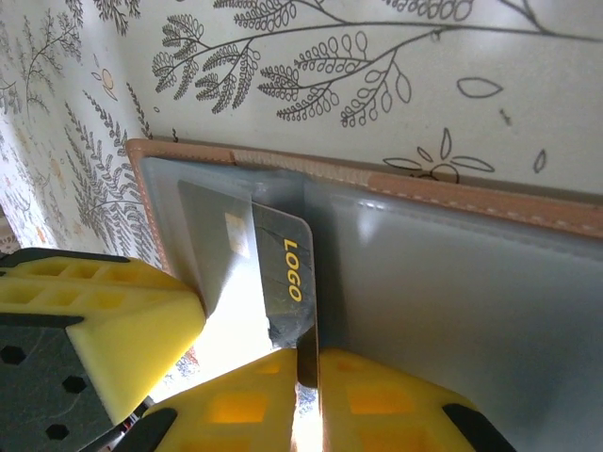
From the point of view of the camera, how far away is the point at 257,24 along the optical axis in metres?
0.080

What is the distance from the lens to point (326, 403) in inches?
2.54

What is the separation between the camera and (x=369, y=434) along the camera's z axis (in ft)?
0.186

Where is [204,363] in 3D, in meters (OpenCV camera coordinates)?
(-0.044, 0.062, 0.164)

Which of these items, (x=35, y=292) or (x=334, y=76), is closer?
(x=334, y=76)

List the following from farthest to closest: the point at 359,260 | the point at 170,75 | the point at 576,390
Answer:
the point at 170,75
the point at 359,260
the point at 576,390

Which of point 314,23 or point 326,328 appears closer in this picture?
point 314,23

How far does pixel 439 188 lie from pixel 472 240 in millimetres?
10

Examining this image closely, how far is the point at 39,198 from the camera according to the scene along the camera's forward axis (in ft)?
0.985

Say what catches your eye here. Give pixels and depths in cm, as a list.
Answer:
- black card (283, 279): 9.1 cm

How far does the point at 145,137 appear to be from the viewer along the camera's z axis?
135 mm

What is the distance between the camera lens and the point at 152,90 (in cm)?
11.9

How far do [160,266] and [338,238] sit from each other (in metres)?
0.119

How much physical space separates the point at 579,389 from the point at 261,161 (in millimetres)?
79

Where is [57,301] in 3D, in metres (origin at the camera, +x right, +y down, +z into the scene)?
(-0.075, 0.023, 0.110)

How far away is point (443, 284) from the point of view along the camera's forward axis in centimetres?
7.0

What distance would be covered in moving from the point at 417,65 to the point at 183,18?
68 millimetres

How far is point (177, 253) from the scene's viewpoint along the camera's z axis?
13.6 centimetres
